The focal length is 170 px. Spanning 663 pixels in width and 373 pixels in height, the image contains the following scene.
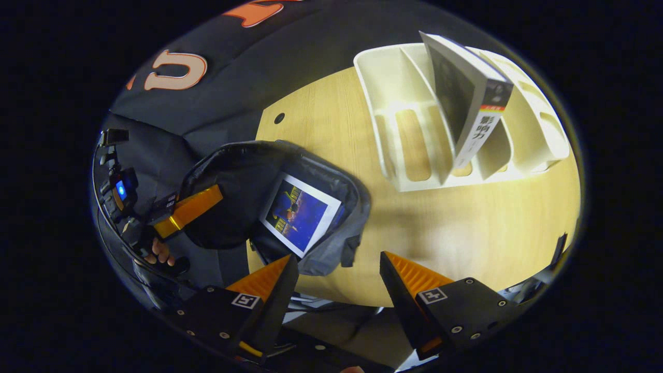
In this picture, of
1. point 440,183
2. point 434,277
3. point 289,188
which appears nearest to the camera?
point 434,277

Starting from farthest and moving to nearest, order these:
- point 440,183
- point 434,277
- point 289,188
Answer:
point 289,188 > point 440,183 > point 434,277

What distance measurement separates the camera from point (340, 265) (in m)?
0.313

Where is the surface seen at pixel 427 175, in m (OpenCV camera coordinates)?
(0.172, -0.031, 0.265)

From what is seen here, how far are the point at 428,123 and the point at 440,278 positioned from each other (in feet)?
1.062

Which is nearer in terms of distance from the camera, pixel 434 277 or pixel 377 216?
pixel 434 277

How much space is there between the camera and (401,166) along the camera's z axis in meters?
0.287

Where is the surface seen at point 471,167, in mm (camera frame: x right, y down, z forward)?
(249, -47, 219)

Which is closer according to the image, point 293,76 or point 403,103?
point 403,103

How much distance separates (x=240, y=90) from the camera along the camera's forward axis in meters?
0.456

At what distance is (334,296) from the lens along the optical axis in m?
0.307

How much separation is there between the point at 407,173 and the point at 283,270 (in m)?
0.268

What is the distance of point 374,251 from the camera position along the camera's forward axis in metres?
0.286

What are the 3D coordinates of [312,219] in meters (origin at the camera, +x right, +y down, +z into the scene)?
(-0.041, 0.065, 0.320)

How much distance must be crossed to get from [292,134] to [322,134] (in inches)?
5.05

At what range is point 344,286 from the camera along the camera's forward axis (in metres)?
0.300

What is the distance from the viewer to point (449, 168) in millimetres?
244

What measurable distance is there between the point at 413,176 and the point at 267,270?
0.917ft

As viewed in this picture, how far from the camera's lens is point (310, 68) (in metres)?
0.409

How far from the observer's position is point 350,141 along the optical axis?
369mm

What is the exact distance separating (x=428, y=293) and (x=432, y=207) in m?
0.224

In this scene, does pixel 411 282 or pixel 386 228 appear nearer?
pixel 411 282

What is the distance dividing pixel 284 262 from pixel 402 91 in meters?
0.376
